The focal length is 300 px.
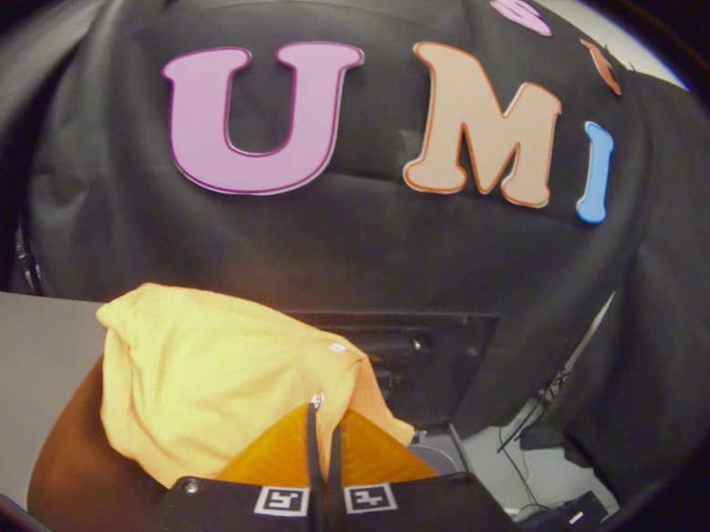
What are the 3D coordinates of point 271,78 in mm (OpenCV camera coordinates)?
(-108, -306, 328)

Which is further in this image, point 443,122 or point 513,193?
point 513,193

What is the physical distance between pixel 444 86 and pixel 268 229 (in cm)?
36.7

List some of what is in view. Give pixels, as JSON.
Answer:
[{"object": "soft yellow cloth", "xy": [212, 385]}]

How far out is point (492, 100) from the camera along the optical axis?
35.9 centimetres

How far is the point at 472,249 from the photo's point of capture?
49.8cm

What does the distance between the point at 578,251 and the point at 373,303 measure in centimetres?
49.6

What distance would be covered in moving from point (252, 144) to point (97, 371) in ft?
1.216

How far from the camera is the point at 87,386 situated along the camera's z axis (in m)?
0.125

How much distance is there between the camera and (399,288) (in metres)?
0.516

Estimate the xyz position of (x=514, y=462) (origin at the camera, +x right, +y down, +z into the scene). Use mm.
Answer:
(717, 927, 861)

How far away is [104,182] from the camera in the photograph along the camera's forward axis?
35.4 centimetres

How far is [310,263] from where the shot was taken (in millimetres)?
476

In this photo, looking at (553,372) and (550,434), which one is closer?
(553,372)

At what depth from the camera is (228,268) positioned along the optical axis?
0.464m

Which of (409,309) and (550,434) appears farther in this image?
(550,434)

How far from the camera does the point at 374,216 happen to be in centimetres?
44.9

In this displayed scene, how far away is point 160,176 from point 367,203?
331mm
